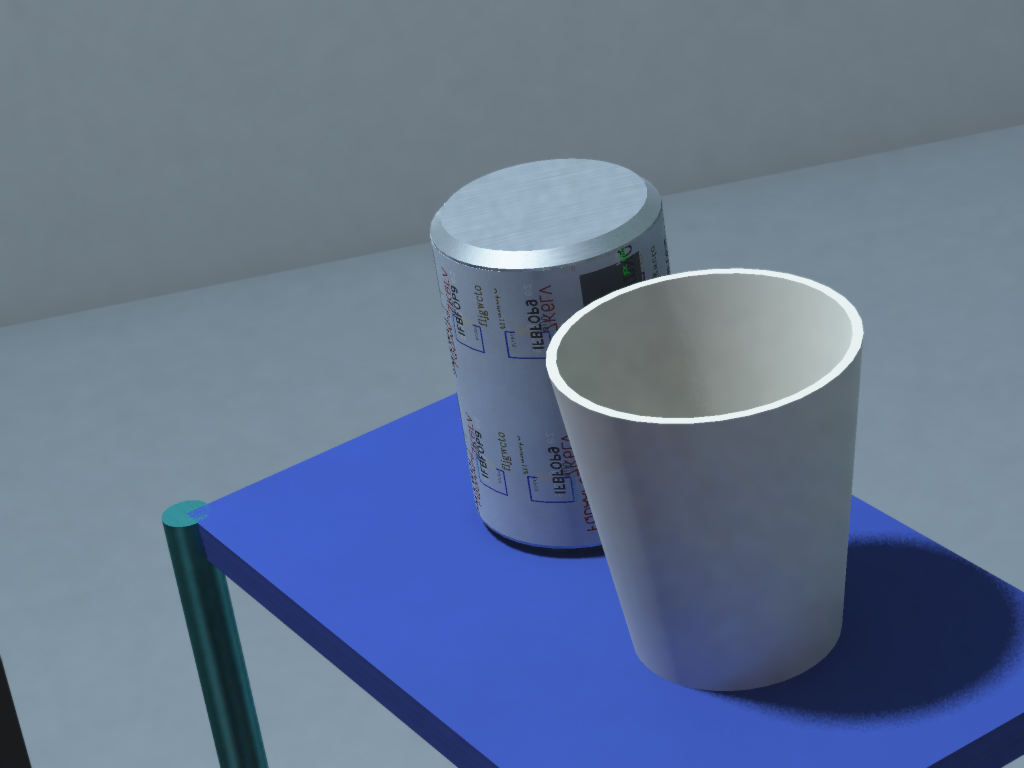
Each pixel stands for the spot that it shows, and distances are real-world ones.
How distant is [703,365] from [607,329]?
0.04 m

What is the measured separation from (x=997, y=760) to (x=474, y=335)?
0.21m

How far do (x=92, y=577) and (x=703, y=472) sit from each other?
123.74 inches

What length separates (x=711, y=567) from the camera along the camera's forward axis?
0.77 meters

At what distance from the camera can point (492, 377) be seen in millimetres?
845

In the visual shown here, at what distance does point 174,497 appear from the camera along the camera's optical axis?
13.043 ft

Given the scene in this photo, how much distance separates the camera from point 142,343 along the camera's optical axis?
4429 mm

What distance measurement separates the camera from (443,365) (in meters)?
4.22

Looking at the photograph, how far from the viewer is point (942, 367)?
400.0 centimetres

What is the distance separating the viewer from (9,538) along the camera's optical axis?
393.7cm

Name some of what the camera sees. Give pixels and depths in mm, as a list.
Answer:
- can (510, 312): 828 mm

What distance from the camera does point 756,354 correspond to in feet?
2.68

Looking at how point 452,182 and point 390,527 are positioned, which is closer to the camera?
point 390,527

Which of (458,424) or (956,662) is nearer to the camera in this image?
(956,662)

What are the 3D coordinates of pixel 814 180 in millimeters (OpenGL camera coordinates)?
(521, 350, -4620)

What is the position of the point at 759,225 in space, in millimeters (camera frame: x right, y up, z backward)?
(415, 266, -4498)

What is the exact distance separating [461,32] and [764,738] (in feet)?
12.28

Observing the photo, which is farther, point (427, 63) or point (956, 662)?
point (427, 63)
